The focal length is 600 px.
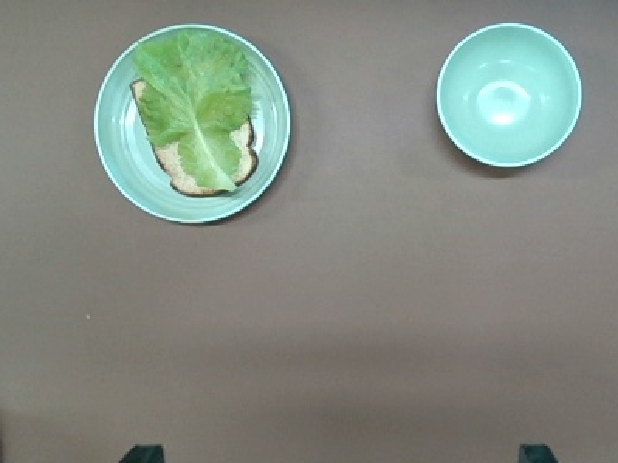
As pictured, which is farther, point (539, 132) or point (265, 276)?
point (265, 276)

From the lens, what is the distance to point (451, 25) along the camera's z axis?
60.0cm

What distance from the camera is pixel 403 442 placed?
61.6cm

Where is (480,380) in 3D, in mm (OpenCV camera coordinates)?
(177, 154, 602)

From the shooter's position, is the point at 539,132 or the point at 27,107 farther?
the point at 27,107

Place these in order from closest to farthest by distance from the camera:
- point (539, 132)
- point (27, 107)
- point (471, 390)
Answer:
point (539, 132) → point (471, 390) → point (27, 107)

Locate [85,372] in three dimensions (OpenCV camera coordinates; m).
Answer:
(-0.235, 0.150, 0.669)

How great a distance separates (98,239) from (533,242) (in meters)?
0.455

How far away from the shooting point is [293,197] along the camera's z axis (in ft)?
2.066

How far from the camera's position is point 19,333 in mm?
680

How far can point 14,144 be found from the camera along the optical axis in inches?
26.62

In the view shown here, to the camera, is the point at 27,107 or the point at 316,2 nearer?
the point at 316,2

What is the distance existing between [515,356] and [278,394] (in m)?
0.249

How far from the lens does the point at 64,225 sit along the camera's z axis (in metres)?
0.669

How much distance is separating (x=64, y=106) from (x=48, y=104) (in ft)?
0.056

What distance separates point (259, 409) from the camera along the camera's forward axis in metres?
0.640

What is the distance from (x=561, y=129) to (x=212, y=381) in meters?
0.436

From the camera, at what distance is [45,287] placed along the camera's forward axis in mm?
674

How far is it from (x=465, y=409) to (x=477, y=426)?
0.072 ft

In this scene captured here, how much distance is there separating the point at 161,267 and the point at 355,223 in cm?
20.9

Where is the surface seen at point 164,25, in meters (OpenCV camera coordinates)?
(-0.149, -0.216, 0.648)

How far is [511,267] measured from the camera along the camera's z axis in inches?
23.44

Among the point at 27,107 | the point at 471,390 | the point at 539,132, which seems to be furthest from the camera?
the point at 27,107
